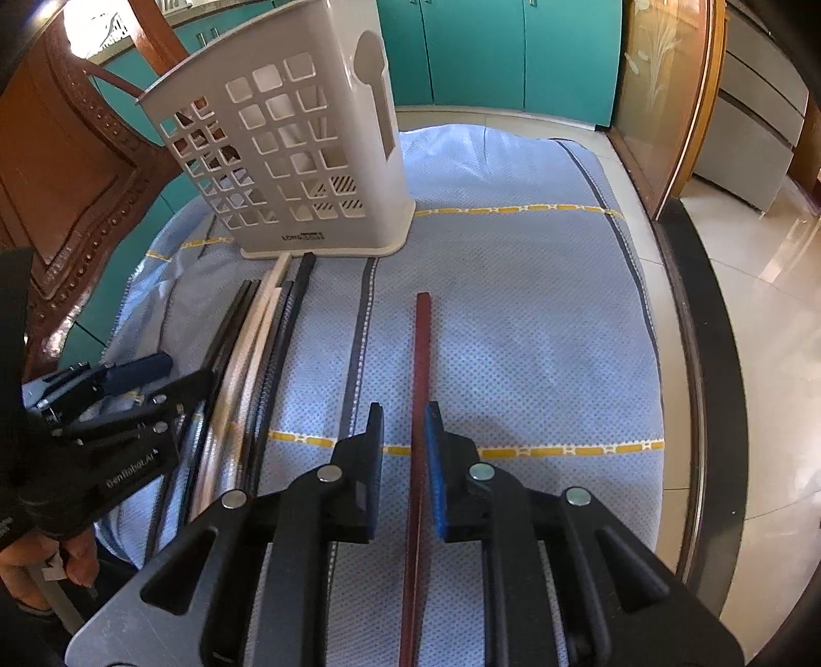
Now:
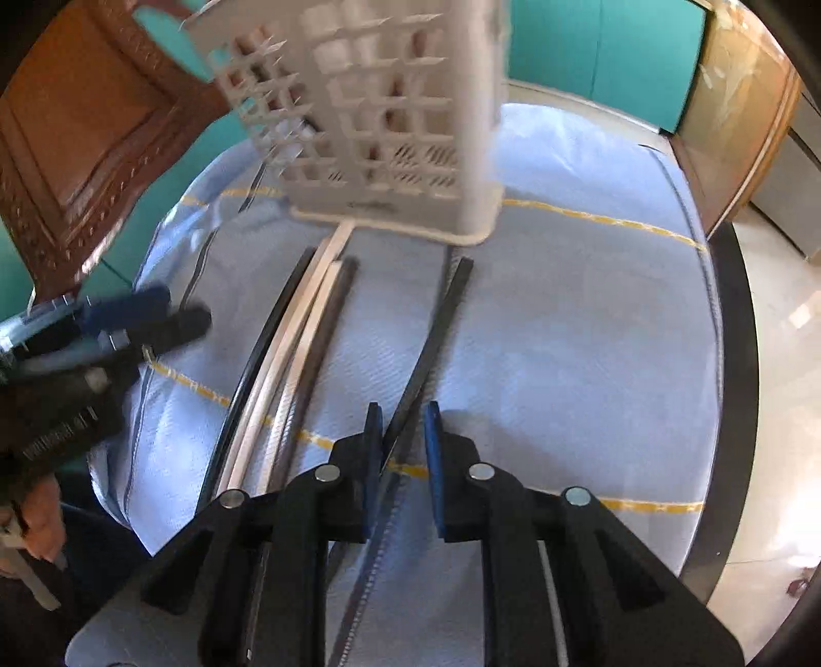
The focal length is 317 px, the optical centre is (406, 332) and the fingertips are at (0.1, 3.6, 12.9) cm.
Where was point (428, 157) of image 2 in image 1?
[334, 187]
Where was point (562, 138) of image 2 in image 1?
[469, 148]
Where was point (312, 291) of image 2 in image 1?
[260, 315]
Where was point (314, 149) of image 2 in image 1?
[248, 197]
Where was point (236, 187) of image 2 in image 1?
[193, 239]
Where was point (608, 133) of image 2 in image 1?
[515, 135]
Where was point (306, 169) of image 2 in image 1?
[245, 215]
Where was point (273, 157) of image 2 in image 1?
[220, 209]
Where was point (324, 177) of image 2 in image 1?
[261, 219]
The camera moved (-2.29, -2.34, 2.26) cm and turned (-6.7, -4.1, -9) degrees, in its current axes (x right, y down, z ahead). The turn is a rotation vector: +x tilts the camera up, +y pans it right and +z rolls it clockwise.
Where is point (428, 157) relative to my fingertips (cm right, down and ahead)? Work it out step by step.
In image 1: (334, 187)
Lens distortion: too large to triangulate
Estimated depth ≈ 12.0 cm
Right of the camera ≈ 0.9 cm
Down from the camera ≈ -7.5 cm
From the fingertips = (right, down, depth) - fingertips = (0.9, -7.5, 12.0) - (0.1, 3.6, 12.9) = (0.8, -11.1, -0.9) cm
Is that point where the fingertips would close? no
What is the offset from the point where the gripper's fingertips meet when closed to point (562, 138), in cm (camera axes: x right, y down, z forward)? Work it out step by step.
In image 1: (469, 148)
Lens distortion: too large to triangulate
Estimated depth ≈ 18.4 cm
Right of the camera ≈ 11.7 cm
Down from the camera ≈ -14.6 cm
From the fingertips = (right, down, depth) - fingertips = (11.7, -14.6, 18.4) - (0.1, 3.6, 12.9) = (11.6, -18.2, 5.5) cm
Is that point where the fingertips would close? no
